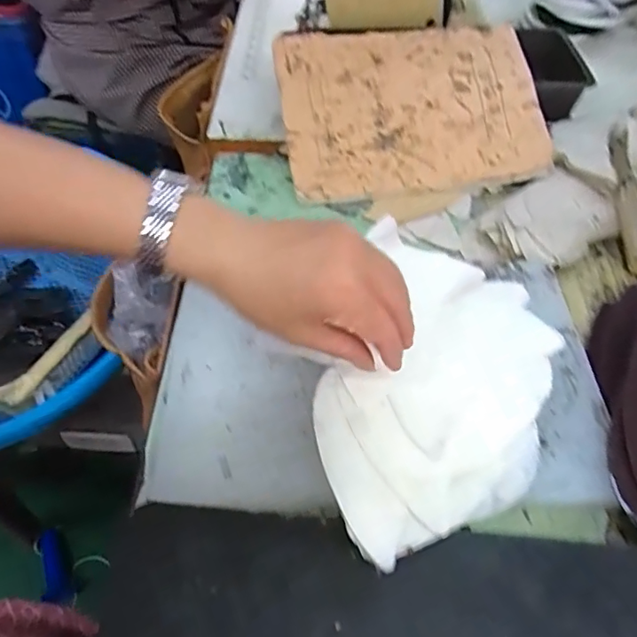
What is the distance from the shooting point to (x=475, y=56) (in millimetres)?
520

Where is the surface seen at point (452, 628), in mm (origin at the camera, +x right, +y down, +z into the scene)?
(69, 160, 270)

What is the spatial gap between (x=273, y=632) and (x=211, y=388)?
0.489 feet

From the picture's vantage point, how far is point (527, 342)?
35.5cm

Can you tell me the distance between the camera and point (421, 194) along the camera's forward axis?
0.49 meters

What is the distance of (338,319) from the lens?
25.8 centimetres

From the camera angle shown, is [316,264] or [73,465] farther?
[73,465]

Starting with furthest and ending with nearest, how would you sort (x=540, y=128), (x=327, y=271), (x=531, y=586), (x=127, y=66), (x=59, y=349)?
(x=127, y=66) > (x=59, y=349) > (x=540, y=128) > (x=531, y=586) > (x=327, y=271)

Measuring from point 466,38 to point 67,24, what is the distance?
63.3 cm

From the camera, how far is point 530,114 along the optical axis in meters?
0.51

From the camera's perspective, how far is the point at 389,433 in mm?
317

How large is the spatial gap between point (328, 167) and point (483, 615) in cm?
38.3

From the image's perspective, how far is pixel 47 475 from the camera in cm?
90.9

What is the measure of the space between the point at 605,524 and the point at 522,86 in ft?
1.31

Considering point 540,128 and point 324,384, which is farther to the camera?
point 540,128

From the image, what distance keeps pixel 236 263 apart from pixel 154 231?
0.04 meters

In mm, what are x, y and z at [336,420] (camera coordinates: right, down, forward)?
(11, 61, 312)

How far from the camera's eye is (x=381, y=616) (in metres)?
0.27

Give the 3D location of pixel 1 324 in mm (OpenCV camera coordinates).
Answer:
(-400, 7, 659)

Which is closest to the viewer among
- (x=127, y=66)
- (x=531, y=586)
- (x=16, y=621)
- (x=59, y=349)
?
(x=531, y=586)

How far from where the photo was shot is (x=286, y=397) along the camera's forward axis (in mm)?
345

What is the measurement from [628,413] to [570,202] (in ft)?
0.72

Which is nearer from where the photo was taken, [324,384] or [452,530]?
[452,530]
